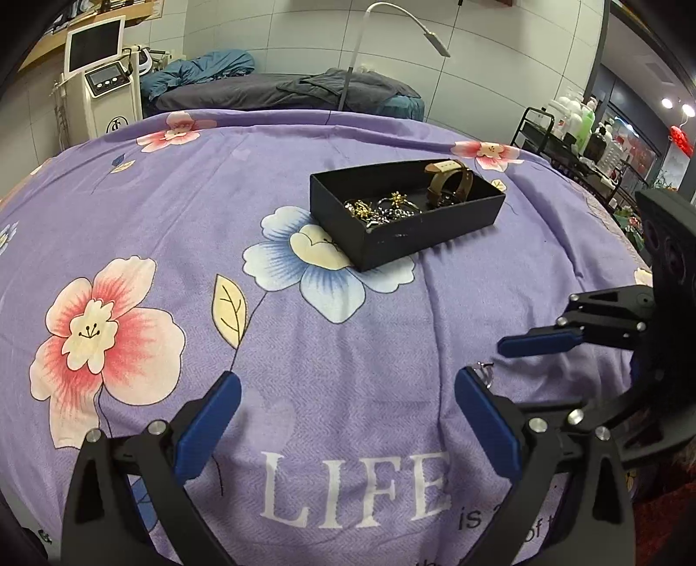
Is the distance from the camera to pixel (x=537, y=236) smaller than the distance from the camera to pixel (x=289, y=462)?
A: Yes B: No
B: No
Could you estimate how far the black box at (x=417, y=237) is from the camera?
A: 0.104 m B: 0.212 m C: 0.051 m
B: 0.212 m
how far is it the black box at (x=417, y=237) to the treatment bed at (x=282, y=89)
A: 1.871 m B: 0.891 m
B: 0.891 m
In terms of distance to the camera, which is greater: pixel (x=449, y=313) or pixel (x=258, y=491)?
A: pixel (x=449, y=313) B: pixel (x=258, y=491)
A: pixel (x=449, y=313)
